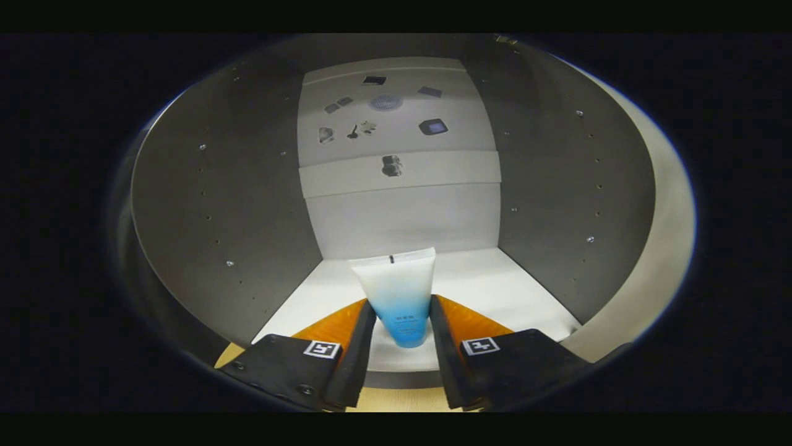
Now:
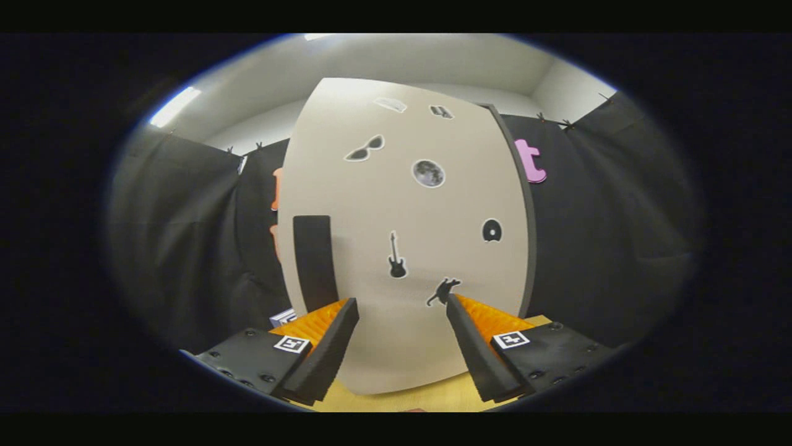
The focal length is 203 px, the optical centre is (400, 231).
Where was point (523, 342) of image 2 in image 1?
on the gripper
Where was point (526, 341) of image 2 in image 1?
on the gripper
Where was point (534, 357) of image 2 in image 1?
on the gripper
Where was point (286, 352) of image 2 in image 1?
on the gripper
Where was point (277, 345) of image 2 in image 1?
on the gripper
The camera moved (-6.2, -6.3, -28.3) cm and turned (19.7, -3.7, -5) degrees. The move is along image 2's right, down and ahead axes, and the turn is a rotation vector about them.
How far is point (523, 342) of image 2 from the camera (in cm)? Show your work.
In image 1: it moves with the camera, so can't triangulate
Estimated depth: about 6.4 cm
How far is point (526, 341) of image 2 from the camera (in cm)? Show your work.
In image 1: it moves with the camera, so can't triangulate
Estimated depth: about 6.5 cm
